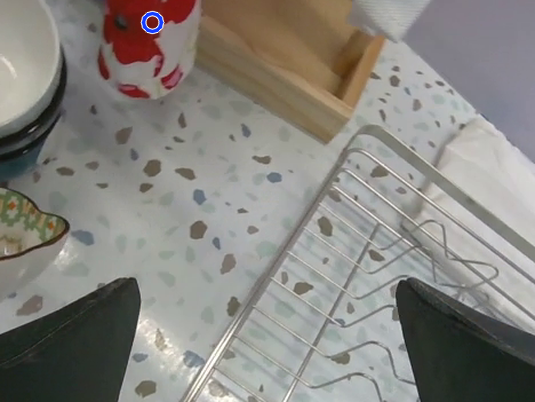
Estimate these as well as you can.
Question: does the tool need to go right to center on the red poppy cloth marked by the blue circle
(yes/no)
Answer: No.

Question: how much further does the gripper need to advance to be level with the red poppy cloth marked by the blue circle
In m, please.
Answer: 0.20

